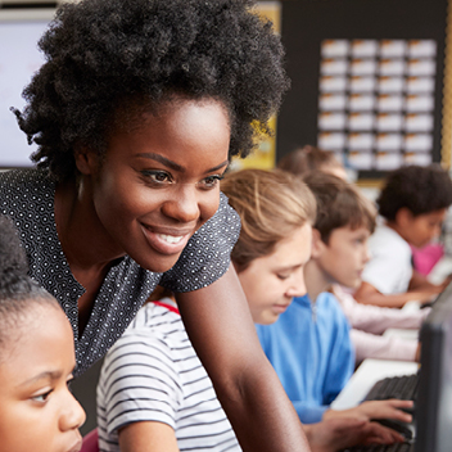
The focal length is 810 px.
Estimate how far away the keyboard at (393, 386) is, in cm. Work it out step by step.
Endpoints: (364, 397), (415, 397)
True size ≈ 12.2 cm
Size in pixels = 415 - 364 = 51 px
Depth = focal length · true size / size in pixels = 810 · 12.2 / 51 = 193.8 cm
